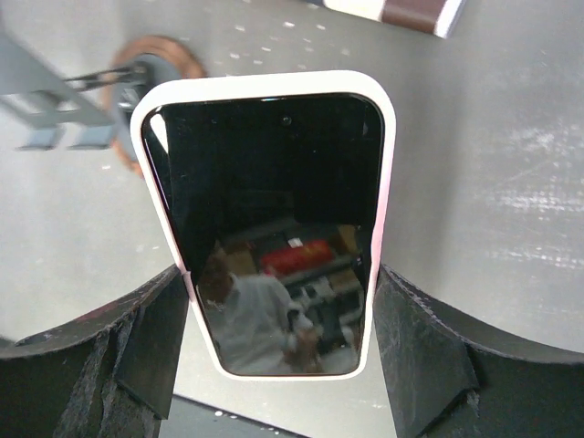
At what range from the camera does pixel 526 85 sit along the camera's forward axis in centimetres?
15.7

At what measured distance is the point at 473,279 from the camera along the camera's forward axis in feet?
0.61

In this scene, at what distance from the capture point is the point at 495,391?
0.197 ft

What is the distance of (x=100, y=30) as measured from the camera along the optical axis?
0.24m

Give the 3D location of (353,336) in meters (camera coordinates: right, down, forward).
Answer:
(0.027, 0.049, 0.154)

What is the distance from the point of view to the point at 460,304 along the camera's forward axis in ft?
0.62

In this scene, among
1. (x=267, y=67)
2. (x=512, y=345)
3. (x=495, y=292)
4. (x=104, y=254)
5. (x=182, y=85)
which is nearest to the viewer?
(x=512, y=345)

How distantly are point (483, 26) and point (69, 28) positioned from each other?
269mm

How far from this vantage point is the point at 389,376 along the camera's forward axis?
121mm

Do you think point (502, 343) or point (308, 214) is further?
point (308, 214)

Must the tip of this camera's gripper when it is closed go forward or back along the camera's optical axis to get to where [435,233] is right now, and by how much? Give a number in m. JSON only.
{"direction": "forward", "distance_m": 0.038}

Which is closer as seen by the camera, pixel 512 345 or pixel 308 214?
pixel 512 345

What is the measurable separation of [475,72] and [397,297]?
11.8 cm

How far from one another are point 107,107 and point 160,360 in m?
0.22

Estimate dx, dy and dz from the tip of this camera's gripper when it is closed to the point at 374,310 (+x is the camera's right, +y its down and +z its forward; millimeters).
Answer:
(36, 15, -7)

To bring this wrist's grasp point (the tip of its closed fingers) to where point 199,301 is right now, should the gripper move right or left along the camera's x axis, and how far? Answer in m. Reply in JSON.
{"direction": "left", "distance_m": 0.033}

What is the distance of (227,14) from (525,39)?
0.502 feet

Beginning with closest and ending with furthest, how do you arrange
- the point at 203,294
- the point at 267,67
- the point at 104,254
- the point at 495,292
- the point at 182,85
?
the point at 182,85 < the point at 203,294 < the point at 495,292 < the point at 267,67 < the point at 104,254

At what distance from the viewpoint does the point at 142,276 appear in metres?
0.28

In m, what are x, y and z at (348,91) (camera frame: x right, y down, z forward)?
(0.015, -0.035, 0.097)

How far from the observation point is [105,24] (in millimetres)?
241

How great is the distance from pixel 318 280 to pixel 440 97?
4.29 inches

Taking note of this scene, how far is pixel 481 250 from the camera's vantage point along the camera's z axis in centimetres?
18.0

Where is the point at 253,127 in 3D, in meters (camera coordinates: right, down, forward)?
(-0.011, -0.027, 0.101)

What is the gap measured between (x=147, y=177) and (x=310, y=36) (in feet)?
0.42

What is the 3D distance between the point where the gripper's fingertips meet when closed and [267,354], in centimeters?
4.3
